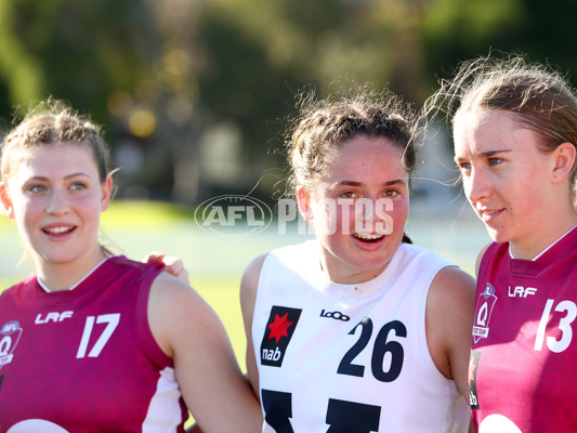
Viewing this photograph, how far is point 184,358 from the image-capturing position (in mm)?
5420

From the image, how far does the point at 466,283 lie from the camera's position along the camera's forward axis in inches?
204

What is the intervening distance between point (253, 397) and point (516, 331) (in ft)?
4.37

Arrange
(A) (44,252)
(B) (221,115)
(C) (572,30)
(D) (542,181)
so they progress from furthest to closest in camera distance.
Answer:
(B) (221,115), (C) (572,30), (A) (44,252), (D) (542,181)

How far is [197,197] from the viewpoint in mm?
64830

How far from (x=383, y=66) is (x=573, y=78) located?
13.0 metres

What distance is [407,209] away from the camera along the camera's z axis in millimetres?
5221

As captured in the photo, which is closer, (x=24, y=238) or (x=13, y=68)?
(x=24, y=238)

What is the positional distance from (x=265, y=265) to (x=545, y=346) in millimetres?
1609

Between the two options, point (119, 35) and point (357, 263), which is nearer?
point (357, 263)

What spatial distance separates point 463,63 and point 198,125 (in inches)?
2331

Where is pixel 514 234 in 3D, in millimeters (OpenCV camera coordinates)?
(690, 54, 4759)

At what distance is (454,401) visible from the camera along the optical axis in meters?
5.13

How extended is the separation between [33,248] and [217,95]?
5703 cm

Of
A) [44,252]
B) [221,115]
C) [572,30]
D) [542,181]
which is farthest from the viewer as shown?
[221,115]

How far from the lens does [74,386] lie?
17.3 feet

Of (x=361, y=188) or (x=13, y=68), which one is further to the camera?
(x=13, y=68)

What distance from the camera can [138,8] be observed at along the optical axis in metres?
65.2

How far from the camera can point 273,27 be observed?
64003 millimetres

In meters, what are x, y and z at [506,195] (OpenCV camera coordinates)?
(0.65, -0.06, 4.68)

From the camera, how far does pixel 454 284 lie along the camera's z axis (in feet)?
16.8

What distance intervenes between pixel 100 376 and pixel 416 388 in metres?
1.09

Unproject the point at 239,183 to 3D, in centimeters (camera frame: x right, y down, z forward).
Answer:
(-207, -141, 6651)
